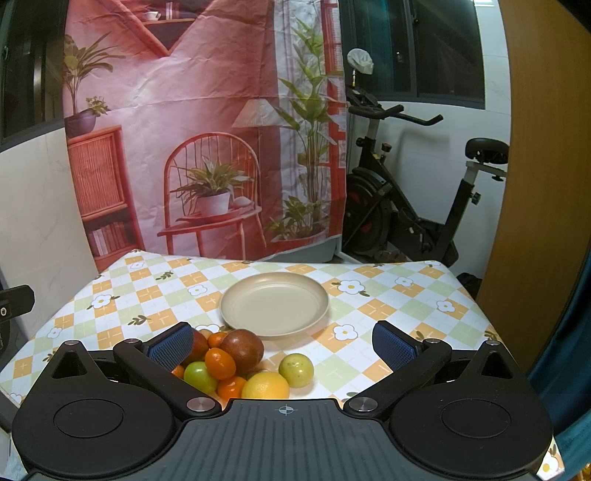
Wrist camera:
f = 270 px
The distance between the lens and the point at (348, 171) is 147.5 centimetres.
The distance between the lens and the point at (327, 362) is 38.7 centimetres.
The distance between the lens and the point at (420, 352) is 8.6 centimetres.
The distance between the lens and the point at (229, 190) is 109.5 centimetres.
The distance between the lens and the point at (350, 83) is 153.4 centimetres.
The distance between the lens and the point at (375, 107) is 122.8 centimetres.
